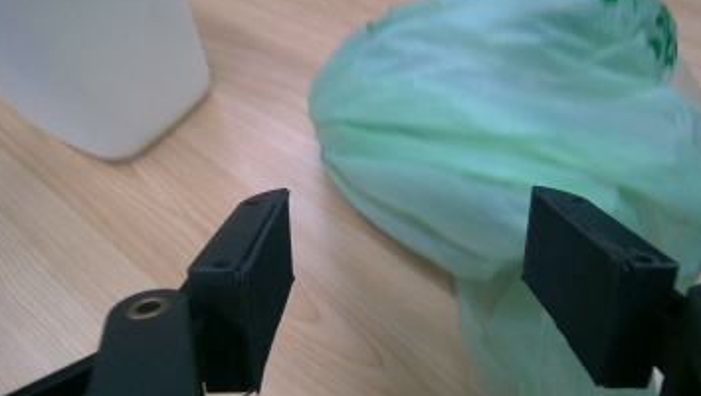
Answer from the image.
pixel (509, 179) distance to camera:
17.8 centimetres.
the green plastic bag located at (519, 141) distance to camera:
18.0 centimetres.
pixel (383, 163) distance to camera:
20.6 centimetres.
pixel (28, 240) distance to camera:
26.0 centimetres.
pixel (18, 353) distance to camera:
22.2 centimetres.
